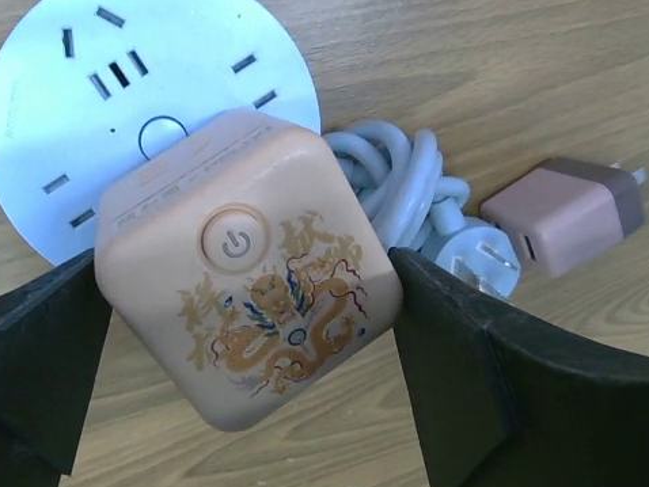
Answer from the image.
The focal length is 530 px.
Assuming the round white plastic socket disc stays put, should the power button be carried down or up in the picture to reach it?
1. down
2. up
2

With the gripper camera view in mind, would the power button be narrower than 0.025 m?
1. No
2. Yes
2

